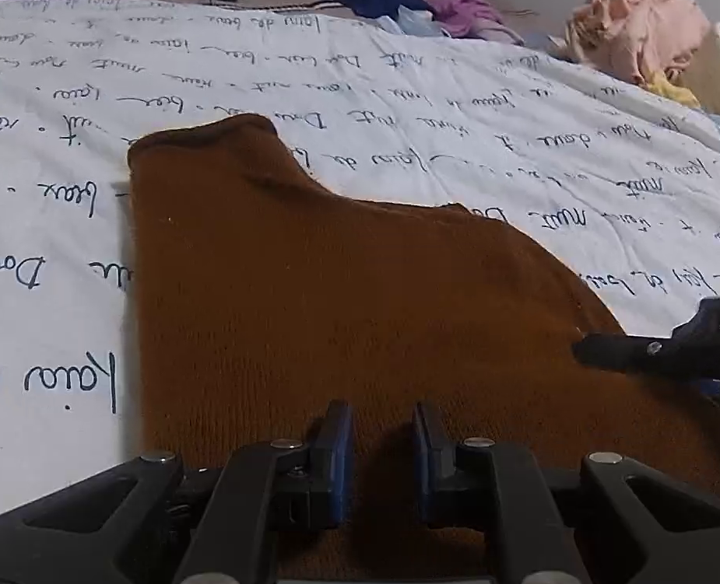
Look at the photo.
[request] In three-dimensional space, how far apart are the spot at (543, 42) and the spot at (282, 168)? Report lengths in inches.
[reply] ~49.4 inches.
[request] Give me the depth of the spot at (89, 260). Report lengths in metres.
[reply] ~0.238 metres.
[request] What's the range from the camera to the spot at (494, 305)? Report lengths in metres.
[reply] ~0.234 metres.
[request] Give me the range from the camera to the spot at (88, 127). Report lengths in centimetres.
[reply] ~31.4 centimetres.
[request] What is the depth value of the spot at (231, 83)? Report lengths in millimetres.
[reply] ~423 millimetres.
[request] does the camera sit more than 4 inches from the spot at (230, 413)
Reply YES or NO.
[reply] YES.
